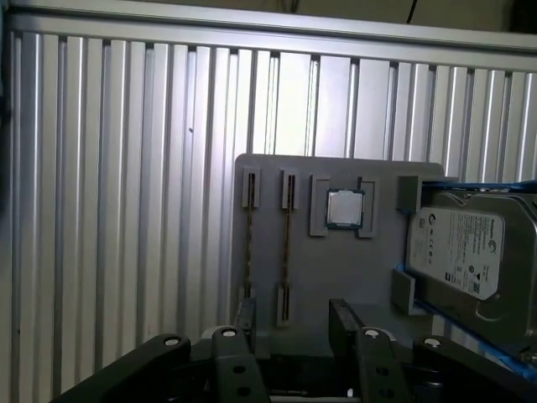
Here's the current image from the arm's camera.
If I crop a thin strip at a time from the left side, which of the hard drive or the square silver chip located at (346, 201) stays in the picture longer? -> the hard drive
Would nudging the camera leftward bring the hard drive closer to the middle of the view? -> no
